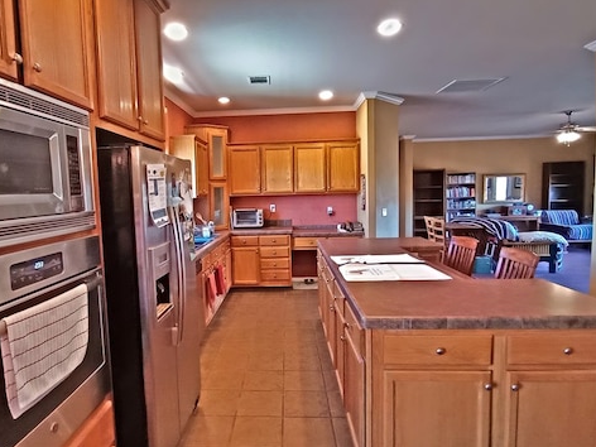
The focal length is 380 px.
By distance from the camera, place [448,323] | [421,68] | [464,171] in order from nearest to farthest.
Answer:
[448,323] < [421,68] < [464,171]

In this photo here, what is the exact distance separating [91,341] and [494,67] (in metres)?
4.69

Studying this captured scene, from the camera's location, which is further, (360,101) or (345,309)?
(360,101)

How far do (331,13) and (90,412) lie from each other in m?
2.90

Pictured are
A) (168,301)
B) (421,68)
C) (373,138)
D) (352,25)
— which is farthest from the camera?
(373,138)

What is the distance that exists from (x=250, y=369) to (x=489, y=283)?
1947 millimetres

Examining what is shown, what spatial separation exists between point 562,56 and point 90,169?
4636mm

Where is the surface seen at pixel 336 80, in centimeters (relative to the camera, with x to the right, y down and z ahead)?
(43, -168, 452)

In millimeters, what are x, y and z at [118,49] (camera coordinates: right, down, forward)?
(-879, -847, 1760)

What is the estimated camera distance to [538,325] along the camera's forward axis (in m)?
1.66

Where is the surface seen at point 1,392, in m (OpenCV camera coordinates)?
(-0.78, 0.44, 0.92)

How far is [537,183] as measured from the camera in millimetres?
10752

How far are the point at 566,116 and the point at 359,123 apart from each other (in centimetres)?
465

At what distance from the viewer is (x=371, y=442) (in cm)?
169

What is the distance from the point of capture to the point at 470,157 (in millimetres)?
10575

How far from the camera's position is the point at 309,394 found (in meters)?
2.79

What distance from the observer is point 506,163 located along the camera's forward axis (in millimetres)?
10593

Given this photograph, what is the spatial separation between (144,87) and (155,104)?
0.20 metres

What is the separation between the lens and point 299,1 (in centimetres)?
263

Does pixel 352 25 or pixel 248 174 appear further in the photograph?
pixel 248 174

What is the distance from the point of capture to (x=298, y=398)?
273 centimetres

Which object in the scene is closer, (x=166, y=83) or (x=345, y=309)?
(x=345, y=309)

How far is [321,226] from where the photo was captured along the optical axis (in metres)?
6.17
